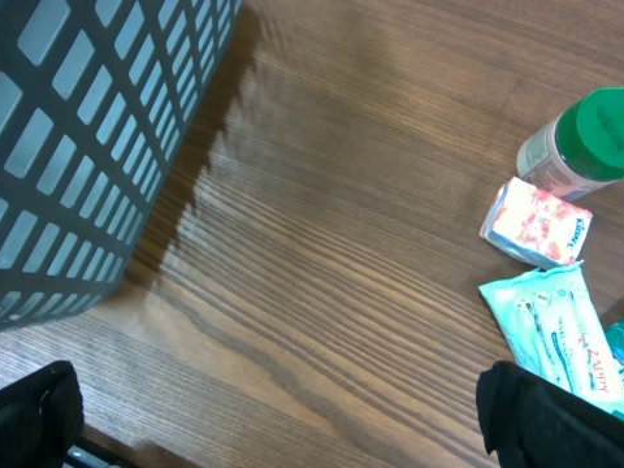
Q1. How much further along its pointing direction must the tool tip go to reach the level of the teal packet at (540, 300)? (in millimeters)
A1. Roughly 203 millimeters.

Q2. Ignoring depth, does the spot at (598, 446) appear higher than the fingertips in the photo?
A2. No.

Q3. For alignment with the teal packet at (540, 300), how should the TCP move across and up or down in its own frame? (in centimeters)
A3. Go 20.1 centimeters to the right and 11.9 centimeters down.

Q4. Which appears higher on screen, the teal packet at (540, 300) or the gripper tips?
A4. In the picture, the teal packet at (540, 300) appears higher than the gripper tips.

